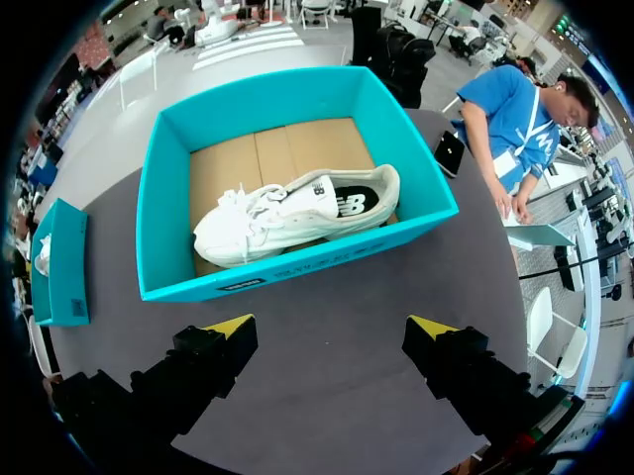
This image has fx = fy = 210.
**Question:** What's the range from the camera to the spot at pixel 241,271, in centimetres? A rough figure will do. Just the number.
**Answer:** 17

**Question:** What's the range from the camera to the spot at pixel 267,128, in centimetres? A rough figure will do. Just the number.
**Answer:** 36

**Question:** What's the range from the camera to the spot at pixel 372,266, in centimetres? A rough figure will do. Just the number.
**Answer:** 33

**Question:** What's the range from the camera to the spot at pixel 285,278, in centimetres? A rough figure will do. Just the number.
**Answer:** 29

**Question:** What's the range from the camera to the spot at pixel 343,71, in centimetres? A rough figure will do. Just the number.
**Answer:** 27

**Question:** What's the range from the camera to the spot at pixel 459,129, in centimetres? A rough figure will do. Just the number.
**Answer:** 59

